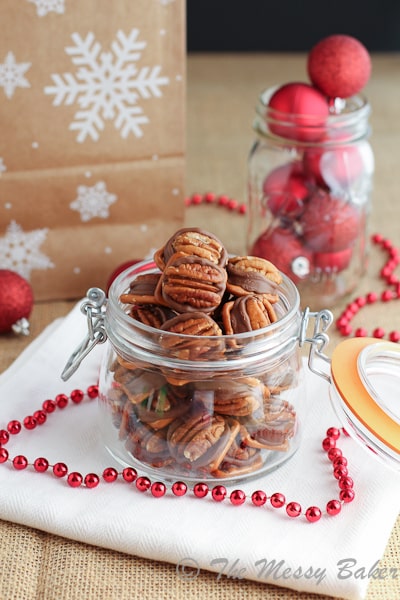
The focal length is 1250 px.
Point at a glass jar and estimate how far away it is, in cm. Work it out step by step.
Location: (199, 391)
Edge pixels: (73, 367), (301, 411)
Span in the image = sqrt((301 - 73)^2 + (411 - 367)^2) = 232 px
Physical span ≈ 10.9 cm
Depth = focal length * physical span / span in the image = 1250 * 10.9 / 232 = 58.7 cm
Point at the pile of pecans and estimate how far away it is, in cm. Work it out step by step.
Location: (202, 400)
Edge pixels: (202, 230), (202, 476)
Span in the image = 476 - 230 = 246 px
Physical span ≈ 11.5 cm
Depth = focal length * physical span / span in the image = 1250 * 11.5 / 246 = 58.4 cm
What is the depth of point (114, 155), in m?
0.76
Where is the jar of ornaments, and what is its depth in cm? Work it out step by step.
Location: (315, 173)
Edge pixels: (307, 303), (327, 37)
Span in the image = sqrt((327 - 307)^2 + (303 - 37)^2) = 267 px
Physical span ≈ 16.4 cm
Depth = focal length * physical span / span in the image = 1250 * 16.4 / 267 = 76.8 cm
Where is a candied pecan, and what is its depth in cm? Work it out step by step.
Location: (192, 247)
Edge pixels: (157, 250), (223, 246)
Span in the image = sqrt((223 - 157)^2 + (250 - 246)^2) = 66 px
Physical span ≈ 3.1 cm
Depth = focal length * physical span / span in the image = 1250 * 3.1 / 66 = 58.7 cm
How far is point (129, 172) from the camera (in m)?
0.77
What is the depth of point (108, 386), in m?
0.62
